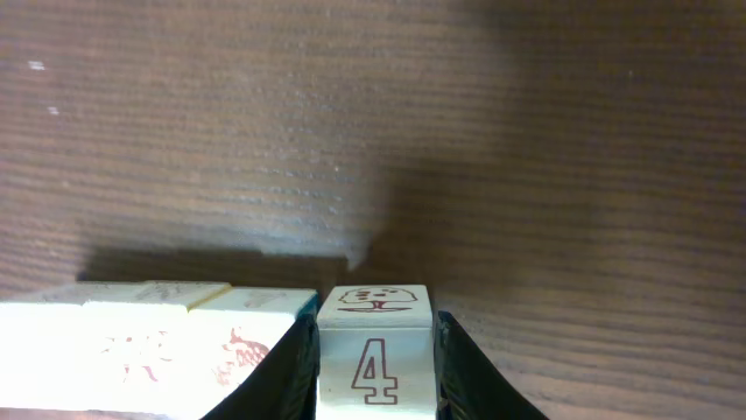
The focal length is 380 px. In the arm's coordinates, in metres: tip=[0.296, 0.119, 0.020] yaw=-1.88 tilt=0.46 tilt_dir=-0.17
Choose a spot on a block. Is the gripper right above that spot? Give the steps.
Block: pixel (377, 373)
Spot straight below the gripper: (368, 347)
Error right in the image ≈ 0.002 m
Error up in the image ≈ -0.004 m
Image right, in the arm's axes = (cos(yaw), sin(yaw)) = (cos(-1.88), sin(-1.88)) = (-0.304, -0.953)
Image up, in the arm's axes = (-sin(yaw), cos(yaw)) = (0.953, -0.304)
Move = error right * image right + error up * image up = 0.002 * (-0.304, -0.953) + (-0.004) * (0.953, -0.304) = (-0.004, -0.001) m
New position = tip + move = (0.296, 0.119) + (-0.004, -0.001) = (0.292, 0.118) m
Length of the move = sqrt((-0.004)^2 + (-0.001)^2) = 0.004 m
Lined up (within 0.02 m)? 0.004 < 0.02, so yes
